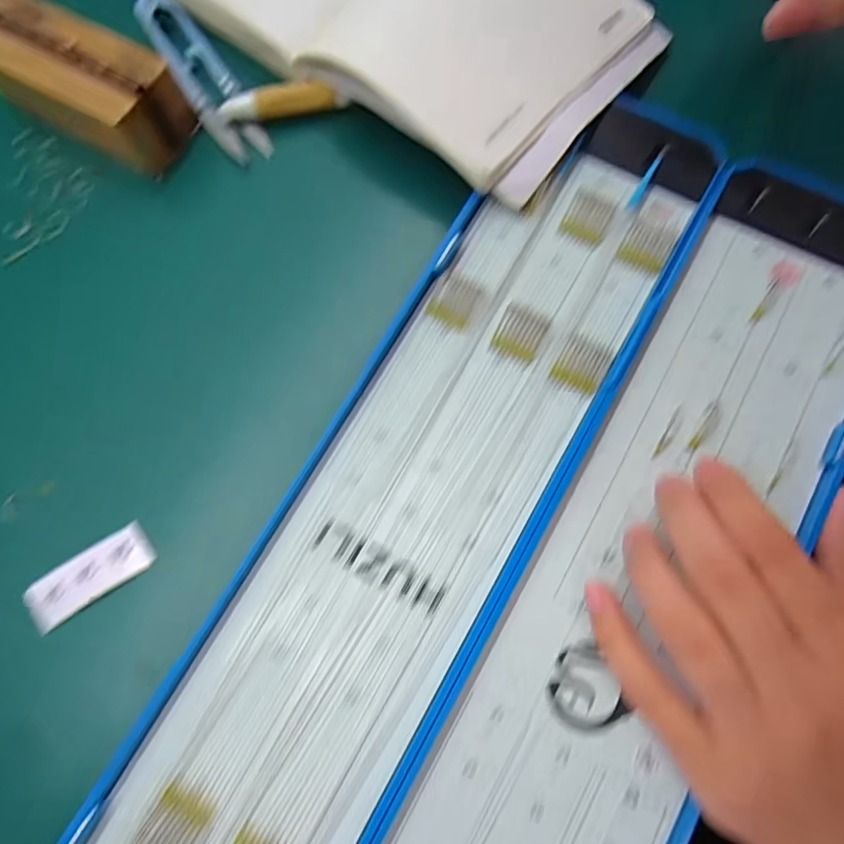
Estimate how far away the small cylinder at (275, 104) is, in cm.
24.2
